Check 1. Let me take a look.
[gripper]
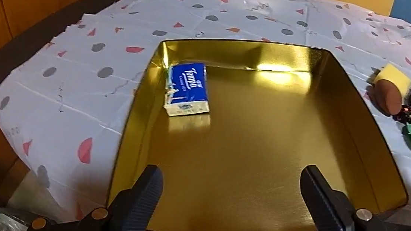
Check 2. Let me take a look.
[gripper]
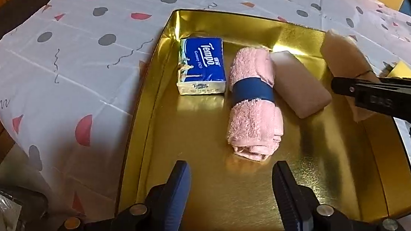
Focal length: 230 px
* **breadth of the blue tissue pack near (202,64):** 5.1 cm
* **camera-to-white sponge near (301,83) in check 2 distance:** 27.1 cm
